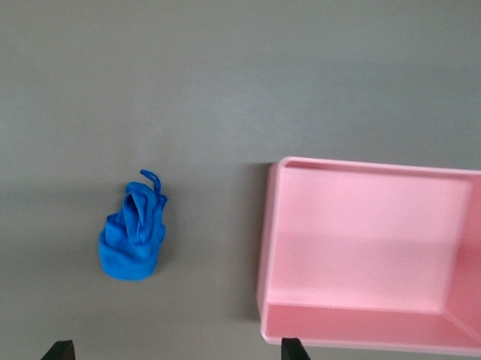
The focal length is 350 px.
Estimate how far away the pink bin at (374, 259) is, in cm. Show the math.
Physical size ≈ 25.2 cm
Edge pixels: (371, 348), (382, 164)
Apparent size = sqrt((382 - 371)^2 + (348 - 164)^2) = 184 px
Distance = focal length * physical size / apparent size = 350 * 25.2 / 184 = 47.9 cm
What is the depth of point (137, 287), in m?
0.54
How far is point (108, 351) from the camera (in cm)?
56.3
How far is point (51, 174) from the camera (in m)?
0.51
